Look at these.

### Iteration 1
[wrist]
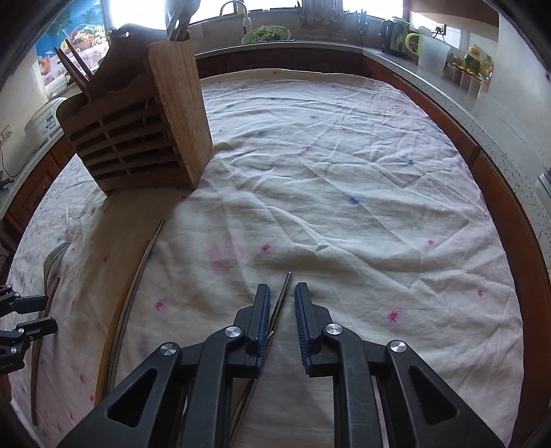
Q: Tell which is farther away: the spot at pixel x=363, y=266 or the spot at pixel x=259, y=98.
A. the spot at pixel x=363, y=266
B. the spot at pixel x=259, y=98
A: B
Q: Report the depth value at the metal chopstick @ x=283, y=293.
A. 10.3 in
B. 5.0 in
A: B
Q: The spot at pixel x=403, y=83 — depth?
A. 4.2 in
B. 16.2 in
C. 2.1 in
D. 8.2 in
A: B

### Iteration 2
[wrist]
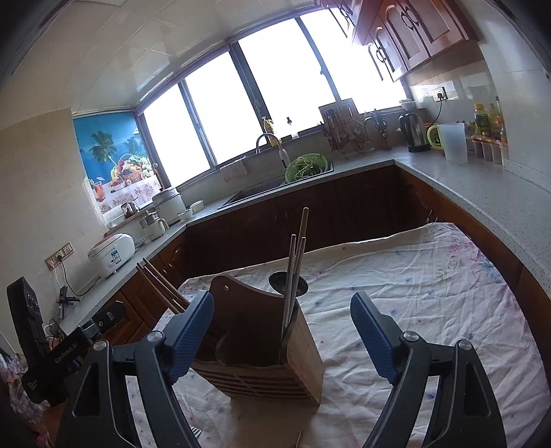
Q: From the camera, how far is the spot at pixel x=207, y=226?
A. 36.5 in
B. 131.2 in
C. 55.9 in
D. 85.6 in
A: C

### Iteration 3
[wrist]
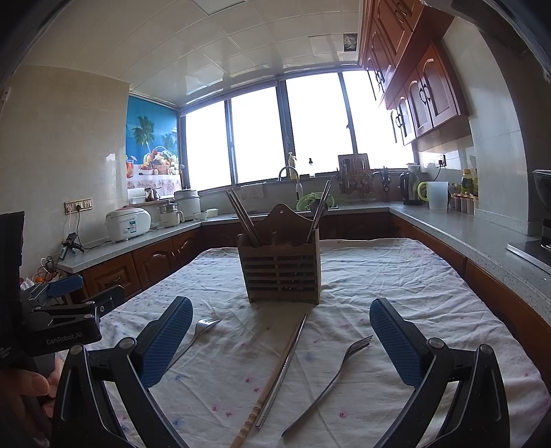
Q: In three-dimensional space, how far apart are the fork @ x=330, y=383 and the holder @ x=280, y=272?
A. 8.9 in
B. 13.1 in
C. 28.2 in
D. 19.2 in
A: A
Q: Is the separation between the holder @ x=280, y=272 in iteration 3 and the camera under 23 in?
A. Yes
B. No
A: A
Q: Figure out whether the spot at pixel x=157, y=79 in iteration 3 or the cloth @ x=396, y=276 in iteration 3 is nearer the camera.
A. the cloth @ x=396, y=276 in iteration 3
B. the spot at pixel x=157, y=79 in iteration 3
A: A
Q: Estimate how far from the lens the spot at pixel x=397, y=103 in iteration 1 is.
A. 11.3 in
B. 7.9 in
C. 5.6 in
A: A
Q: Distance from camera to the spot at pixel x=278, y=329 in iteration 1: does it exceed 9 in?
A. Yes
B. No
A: B
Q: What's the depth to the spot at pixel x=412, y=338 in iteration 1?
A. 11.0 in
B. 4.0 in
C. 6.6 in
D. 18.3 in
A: B
